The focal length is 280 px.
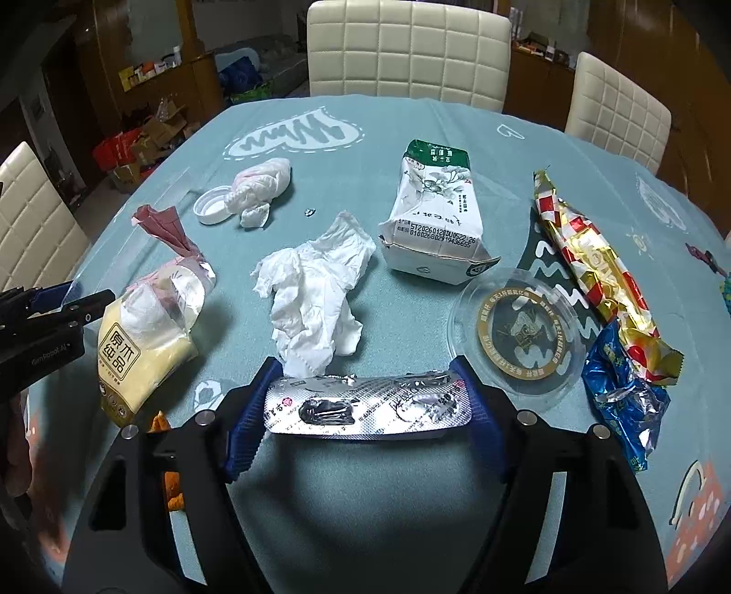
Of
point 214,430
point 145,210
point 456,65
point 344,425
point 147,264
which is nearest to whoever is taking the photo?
point 214,430

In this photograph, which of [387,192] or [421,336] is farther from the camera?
[387,192]

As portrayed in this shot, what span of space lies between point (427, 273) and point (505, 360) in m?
0.065

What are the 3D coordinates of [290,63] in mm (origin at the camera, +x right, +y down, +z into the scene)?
(-978, -3036, 2700)

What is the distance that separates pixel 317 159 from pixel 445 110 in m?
0.239

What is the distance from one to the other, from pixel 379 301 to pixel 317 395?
0.075 m

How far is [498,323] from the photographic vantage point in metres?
0.148

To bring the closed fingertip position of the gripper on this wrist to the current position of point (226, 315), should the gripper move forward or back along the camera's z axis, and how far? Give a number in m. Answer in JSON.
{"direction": "forward", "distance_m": 0.023}

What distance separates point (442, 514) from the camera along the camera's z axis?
0.305 ft

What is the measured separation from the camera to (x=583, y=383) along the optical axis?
123 millimetres

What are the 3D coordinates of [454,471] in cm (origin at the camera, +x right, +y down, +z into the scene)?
(4.1, 8.1, 10.5)

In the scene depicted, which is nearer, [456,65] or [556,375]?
[556,375]

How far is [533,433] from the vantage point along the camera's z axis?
6.3 centimetres

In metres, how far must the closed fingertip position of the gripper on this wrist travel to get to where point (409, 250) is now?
0.063

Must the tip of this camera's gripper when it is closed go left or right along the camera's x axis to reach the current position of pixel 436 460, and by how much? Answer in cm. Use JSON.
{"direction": "right", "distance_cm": 3.1}

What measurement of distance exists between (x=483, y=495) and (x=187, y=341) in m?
0.163

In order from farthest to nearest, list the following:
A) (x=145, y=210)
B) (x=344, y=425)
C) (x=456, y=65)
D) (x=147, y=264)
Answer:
(x=456, y=65) > (x=147, y=264) > (x=145, y=210) > (x=344, y=425)

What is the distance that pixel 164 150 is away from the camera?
1534mm

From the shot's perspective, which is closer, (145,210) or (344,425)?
(344,425)

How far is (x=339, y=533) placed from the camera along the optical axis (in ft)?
0.292

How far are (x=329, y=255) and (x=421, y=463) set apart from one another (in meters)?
0.118

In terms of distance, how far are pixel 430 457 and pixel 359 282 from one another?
0.336 feet

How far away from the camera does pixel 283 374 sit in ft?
0.386

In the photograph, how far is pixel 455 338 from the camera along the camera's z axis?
0.144 meters

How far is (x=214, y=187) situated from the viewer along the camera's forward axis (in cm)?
23.2

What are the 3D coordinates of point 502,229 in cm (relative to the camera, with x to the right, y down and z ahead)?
(10.5, -4.9, 19.3)

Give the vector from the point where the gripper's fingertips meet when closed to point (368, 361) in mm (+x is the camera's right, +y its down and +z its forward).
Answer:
(1, -3, 8)
